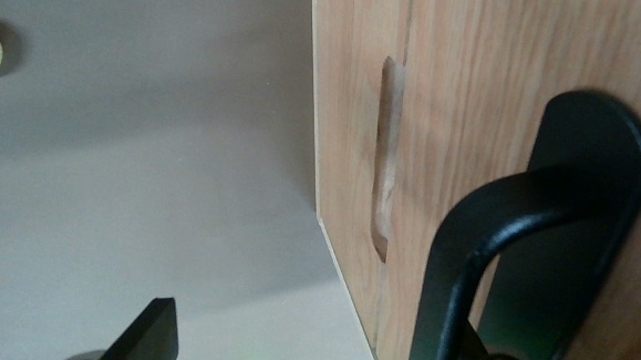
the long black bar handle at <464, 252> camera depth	3.9 inches
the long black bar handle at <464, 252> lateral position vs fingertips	1.7 inches to the right
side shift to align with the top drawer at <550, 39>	2.6 inches to the right
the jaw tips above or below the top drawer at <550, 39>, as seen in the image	below
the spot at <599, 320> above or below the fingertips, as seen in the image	below
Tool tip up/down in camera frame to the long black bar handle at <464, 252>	up
